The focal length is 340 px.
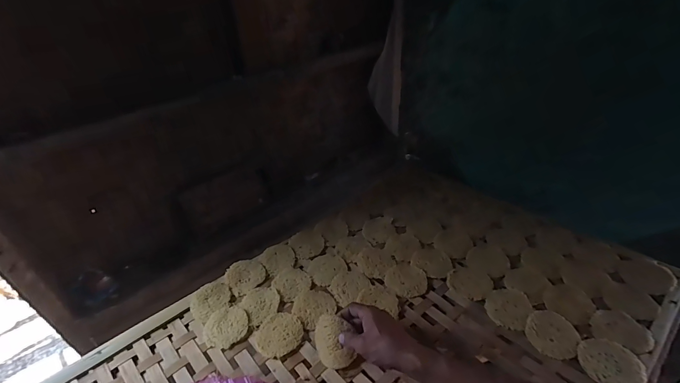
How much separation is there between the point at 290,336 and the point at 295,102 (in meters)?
0.693

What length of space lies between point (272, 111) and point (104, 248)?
1.805 feet

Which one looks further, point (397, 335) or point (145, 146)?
point (145, 146)

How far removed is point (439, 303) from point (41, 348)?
2008 mm

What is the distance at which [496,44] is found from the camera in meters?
0.750

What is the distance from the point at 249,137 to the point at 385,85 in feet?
1.529

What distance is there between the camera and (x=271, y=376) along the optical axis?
0.532 meters

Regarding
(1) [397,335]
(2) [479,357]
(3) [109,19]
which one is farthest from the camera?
(3) [109,19]

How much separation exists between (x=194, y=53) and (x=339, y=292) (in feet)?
2.055

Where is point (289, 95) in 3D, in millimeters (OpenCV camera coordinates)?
(-151, -286, 1011)

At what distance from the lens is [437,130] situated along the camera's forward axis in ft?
2.941

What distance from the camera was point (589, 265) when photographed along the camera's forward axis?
2.086 feet

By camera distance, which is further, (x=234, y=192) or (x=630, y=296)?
(x=234, y=192)

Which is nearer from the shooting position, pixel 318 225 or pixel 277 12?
pixel 318 225

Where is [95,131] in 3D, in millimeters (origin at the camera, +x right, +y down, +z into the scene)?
(-534, -131, 741)

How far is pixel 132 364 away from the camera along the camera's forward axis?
0.562 meters

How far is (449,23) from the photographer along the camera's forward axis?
0.756m

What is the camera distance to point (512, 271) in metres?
0.649

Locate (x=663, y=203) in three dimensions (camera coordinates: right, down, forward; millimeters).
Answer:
(830, 30, 873)

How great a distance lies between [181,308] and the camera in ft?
2.080

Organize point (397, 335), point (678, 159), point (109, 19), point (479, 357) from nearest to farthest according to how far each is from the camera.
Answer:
point (397, 335) → point (479, 357) → point (109, 19) → point (678, 159)

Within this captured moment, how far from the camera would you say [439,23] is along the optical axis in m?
0.765

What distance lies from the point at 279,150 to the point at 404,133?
0.379 metres
